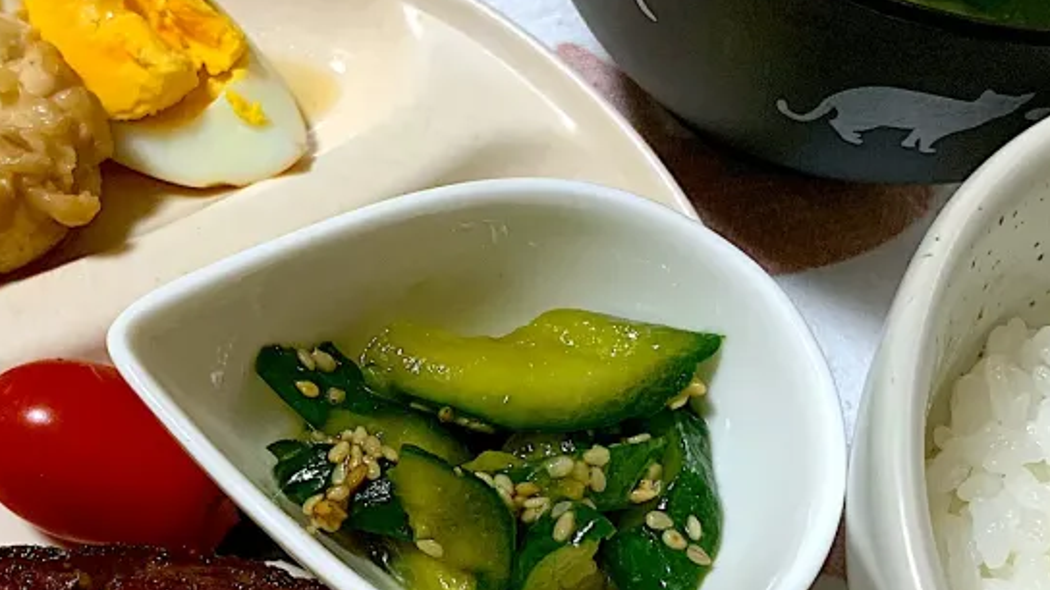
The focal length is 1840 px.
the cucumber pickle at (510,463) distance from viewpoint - 23.9 cm
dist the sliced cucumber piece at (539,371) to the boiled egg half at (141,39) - 8.1 cm
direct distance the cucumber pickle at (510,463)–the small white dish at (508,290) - 2.5 cm
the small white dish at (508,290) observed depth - 24.9 cm
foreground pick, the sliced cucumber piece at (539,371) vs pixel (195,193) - The sliced cucumber piece at (539,371)
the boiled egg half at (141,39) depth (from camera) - 27.0 cm
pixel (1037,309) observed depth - 24.1 cm
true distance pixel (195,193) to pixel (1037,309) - 12.1 cm
